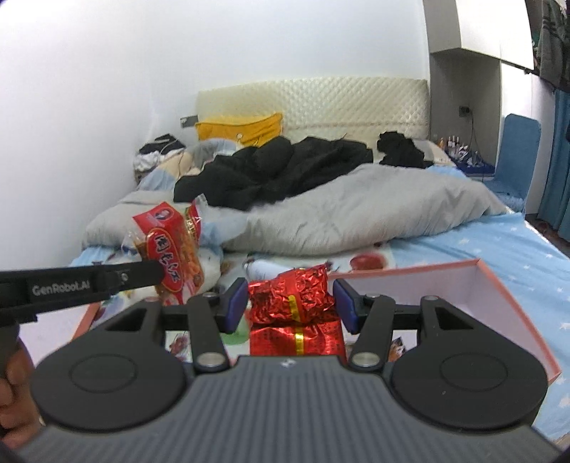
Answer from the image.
From the camera, how far is the spot at <378, 207>? Measure in meters. Round it.
0.73

distance the spot at <378, 207> and the spot at <360, 344>
Measure in meters. Round it.
0.71

Compute the depth of the spot at <360, 344> in camera coordinates. Measure in meters. Round it.
0.06

Please identify which of the spot at <253, 40> and the spot at <290, 186> is nearest the camera.
spot at <290, 186>

Figure out whether the spot at <409, 336> or the spot at <352, 46> is nearer the camera.
spot at <409, 336>

